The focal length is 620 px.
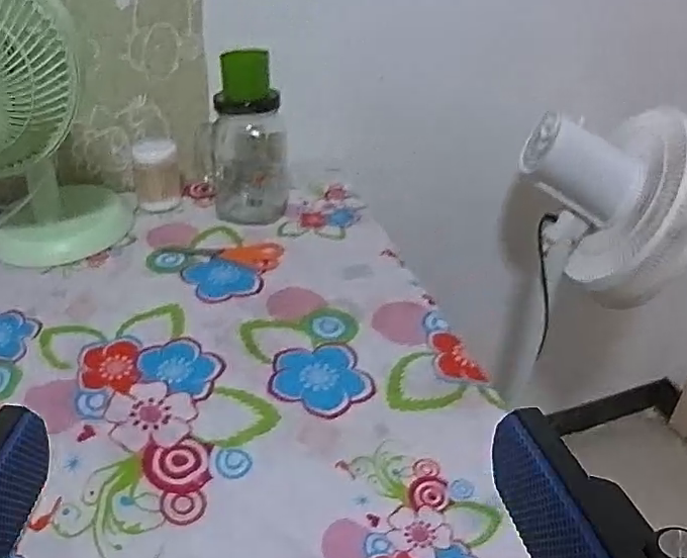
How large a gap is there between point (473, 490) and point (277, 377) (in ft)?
0.572

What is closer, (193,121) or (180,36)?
(180,36)

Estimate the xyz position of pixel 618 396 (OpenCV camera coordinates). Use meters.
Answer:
(0.654, 0.280, 1.354)

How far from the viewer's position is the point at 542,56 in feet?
2.741

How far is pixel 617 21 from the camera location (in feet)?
2.745

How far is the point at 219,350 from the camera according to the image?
1.640ft

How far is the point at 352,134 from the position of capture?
821 mm

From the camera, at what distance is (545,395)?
1260 millimetres

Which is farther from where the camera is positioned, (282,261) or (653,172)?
(653,172)

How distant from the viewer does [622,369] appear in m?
1.298

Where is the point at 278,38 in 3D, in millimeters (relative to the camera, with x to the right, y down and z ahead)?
(-76, -296, 726)

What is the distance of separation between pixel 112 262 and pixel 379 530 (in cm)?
39.9

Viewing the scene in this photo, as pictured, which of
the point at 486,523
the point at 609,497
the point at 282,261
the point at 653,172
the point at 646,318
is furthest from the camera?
the point at 646,318

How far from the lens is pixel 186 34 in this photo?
690 mm

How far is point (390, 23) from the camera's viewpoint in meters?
0.754

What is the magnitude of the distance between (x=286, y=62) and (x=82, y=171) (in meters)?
0.296

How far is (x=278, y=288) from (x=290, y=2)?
0.368m

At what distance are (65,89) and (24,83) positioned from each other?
38 mm

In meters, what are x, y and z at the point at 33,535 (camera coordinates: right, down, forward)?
(-0.187, 0.163, 0.329)

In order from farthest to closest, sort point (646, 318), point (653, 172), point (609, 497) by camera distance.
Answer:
point (646, 318)
point (653, 172)
point (609, 497)

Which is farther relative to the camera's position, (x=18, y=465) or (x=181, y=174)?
(x=181, y=174)

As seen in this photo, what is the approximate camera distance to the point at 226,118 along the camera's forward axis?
2.071ft

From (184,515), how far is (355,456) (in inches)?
4.70
